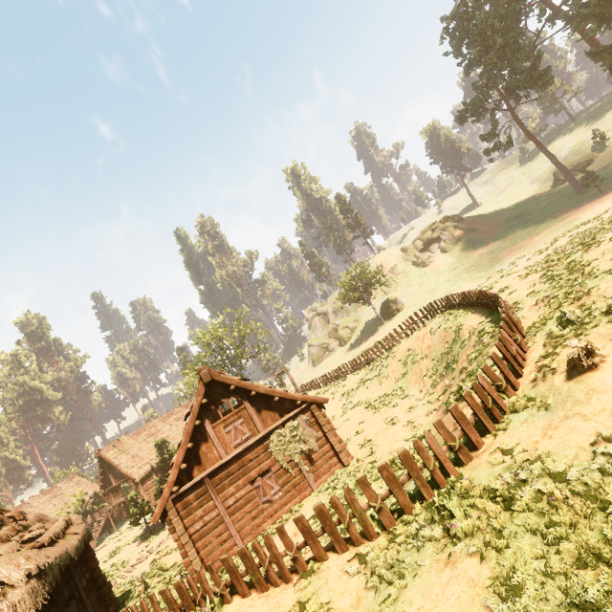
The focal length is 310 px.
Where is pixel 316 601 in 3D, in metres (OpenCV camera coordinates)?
(0.23, 6.09, 6.30)

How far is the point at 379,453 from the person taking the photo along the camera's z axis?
14.6 meters

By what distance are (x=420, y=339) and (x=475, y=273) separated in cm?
2210

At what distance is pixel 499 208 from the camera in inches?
2269

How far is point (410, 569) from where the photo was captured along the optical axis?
5832mm

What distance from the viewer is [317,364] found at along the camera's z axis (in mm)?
61156

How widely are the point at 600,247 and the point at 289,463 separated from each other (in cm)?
1710

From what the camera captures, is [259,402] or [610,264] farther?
[259,402]

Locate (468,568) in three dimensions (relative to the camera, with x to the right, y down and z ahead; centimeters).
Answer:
(272, 440, 513)

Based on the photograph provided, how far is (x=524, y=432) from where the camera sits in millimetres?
7379

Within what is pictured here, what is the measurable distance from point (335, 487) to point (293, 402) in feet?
14.4

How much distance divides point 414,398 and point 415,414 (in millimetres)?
2655

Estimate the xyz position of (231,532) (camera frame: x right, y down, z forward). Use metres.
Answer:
(-3.30, 10.08, 13.63)

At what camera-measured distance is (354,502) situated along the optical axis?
750 centimetres

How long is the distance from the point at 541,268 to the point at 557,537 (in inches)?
611

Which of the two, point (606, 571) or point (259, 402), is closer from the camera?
point (606, 571)

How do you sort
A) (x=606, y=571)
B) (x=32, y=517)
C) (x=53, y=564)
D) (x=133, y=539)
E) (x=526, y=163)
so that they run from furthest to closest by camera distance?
(x=526, y=163), (x=133, y=539), (x=32, y=517), (x=53, y=564), (x=606, y=571)

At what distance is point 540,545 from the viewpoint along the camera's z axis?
4.75m

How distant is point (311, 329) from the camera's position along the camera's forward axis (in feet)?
245

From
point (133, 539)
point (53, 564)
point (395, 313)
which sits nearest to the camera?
point (53, 564)

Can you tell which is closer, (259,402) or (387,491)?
(387,491)

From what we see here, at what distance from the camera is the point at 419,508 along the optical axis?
7383 millimetres

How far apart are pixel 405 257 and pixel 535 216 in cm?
2056
